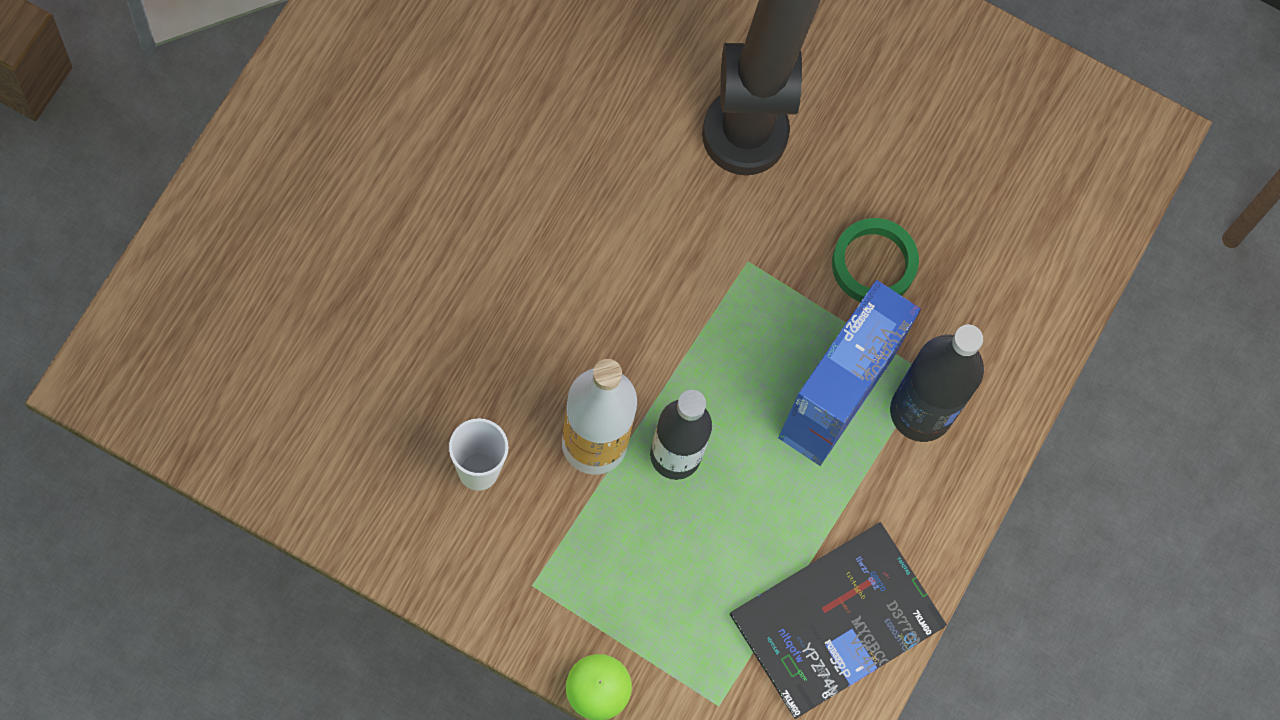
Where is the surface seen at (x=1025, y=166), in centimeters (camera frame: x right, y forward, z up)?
(46.6, 317.3, 23.4)

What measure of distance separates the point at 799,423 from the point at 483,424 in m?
0.355

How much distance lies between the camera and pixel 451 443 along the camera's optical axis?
291.6 cm

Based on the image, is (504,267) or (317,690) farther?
(317,690)

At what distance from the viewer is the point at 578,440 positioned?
114.65 inches

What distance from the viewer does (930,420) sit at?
117.15 inches

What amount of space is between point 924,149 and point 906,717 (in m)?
0.912

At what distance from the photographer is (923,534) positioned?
3.039m

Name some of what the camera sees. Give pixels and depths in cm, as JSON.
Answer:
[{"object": "cup", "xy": [478, 452], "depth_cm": 302.4}, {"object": "bottle", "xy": [599, 418], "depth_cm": 283.3}]

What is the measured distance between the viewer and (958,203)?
3154 mm

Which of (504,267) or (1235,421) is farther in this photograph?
(1235,421)

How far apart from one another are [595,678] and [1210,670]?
119.4cm

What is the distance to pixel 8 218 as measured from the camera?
12.463 ft

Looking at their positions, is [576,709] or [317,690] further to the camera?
[317,690]

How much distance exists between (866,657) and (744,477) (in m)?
0.251

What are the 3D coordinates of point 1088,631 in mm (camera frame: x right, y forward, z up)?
(637, 3731, -386)

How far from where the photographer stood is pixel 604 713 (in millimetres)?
2908

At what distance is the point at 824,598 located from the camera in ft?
9.825
